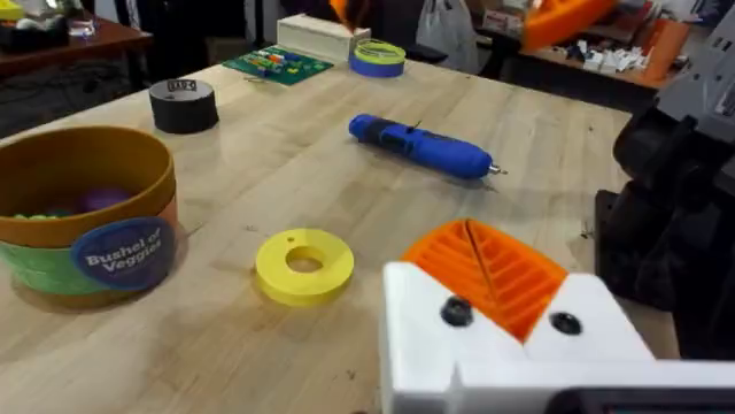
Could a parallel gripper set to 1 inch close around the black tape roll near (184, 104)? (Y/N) N
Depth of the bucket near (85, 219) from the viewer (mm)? Approximately 278 millimeters.
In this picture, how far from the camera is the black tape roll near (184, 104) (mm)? 569 millimeters from the camera.
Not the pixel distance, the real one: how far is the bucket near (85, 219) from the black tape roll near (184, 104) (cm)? ~33.3 centimeters
